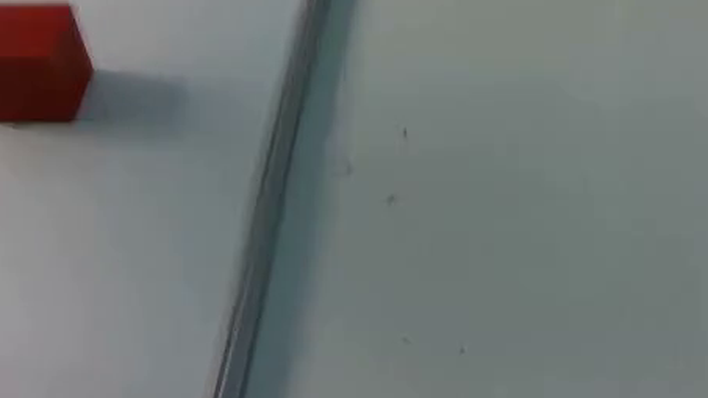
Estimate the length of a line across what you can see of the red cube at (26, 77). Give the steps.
Physical size ≈ 6.7 cm
Opposite edges: (26, 2), (26, 122)
Size in pixels = 122 − 2 = 120 px
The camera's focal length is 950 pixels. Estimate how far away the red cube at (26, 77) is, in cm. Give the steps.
Depth = focal length × physical size ÷ size in pixels = 950 × 6.7 ÷ 120 = 53.0 cm
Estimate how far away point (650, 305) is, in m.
0.463
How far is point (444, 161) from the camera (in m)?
0.532
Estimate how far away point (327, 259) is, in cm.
48.8
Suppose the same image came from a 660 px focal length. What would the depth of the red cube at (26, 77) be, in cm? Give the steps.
Depth = focal length × physical size ÷ size in pixels = 660 × 6.7 ÷ 120 = 36.9 cm
